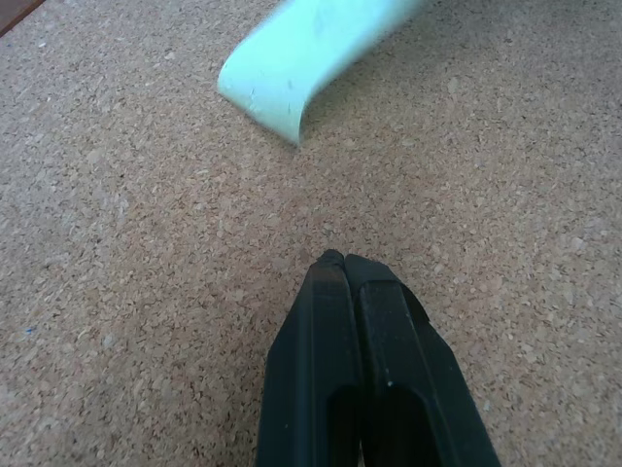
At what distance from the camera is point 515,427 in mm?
88

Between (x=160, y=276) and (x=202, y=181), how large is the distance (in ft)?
0.111

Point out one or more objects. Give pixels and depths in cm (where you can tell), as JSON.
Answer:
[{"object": "green note", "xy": [291, 58]}, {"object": "cork board", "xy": [146, 293], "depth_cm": 10.7}]

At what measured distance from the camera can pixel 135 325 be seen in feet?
0.337

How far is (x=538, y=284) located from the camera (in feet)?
0.340

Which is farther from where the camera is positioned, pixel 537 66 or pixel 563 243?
pixel 537 66

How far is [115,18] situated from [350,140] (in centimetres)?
12.5

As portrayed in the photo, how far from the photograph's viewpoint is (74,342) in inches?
3.98

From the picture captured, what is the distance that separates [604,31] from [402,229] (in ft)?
0.408

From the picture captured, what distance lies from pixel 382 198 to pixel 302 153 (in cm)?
3.1

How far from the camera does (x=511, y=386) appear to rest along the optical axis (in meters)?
0.092

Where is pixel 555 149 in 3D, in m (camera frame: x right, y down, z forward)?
(0.080, -0.028, 0.124)

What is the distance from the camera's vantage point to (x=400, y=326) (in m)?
0.065

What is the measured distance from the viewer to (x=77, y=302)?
106mm

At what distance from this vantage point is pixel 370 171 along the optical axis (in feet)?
0.404

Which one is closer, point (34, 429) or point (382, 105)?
point (34, 429)

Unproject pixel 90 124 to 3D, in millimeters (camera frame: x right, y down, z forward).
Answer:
(-80, -41, 138)

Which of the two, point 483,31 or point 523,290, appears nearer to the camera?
point 523,290
